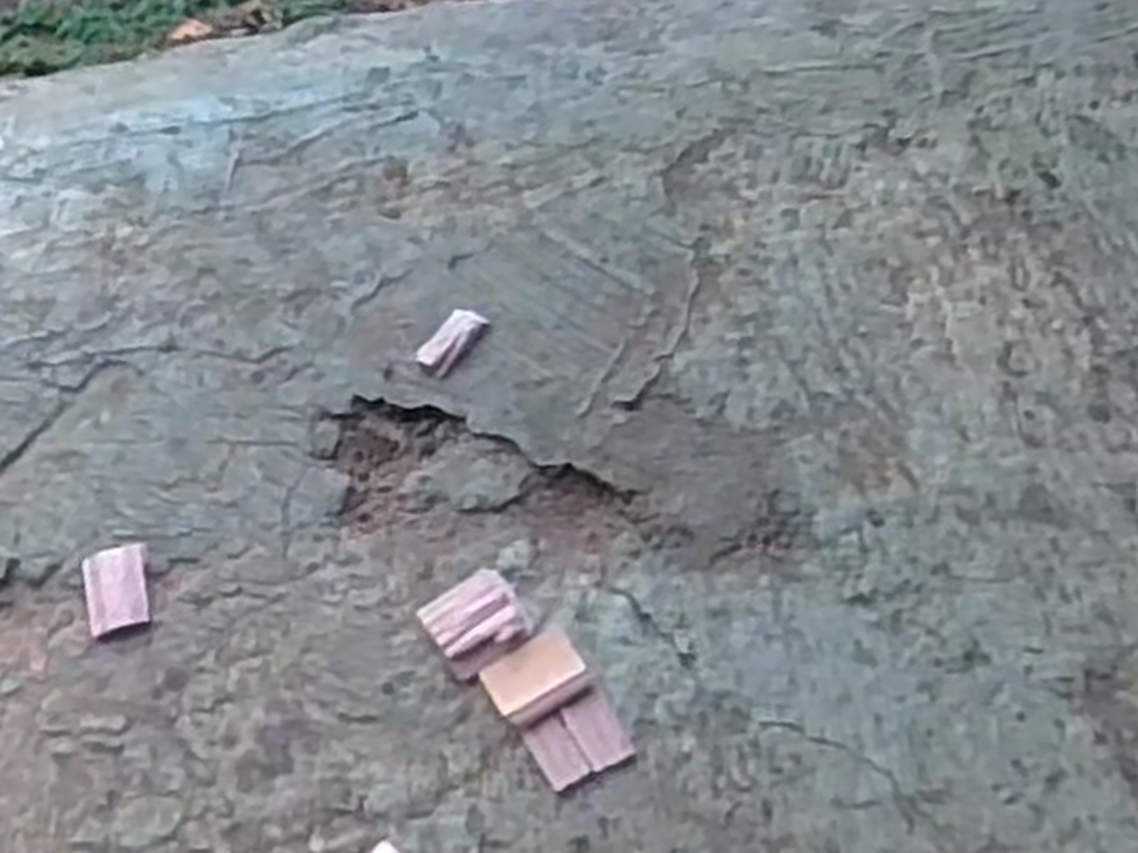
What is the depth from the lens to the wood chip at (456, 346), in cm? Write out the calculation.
Edge pixels: (477, 312), (423, 370)
Actual span across the view ≈ 5.2 cm
Span in pixels = √((477 - 423)² + (370 - 312)²) = 79 px
Focal length ≈ 1310 px
Distance from the camera = focal length × actual span / span in pixels = 1310 × 5.2 / 79 = 86.2 cm
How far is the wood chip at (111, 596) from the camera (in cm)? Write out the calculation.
Edge pixels: (111, 547), (122, 629)
Actual span across the view ≈ 4.7 cm
Span in pixels = √((122 - 111)² + (629 - 547)²) = 83 px
Distance from the camera = focal length × actual span / span in pixels = 1310 × 4.7 / 83 = 74.2 cm
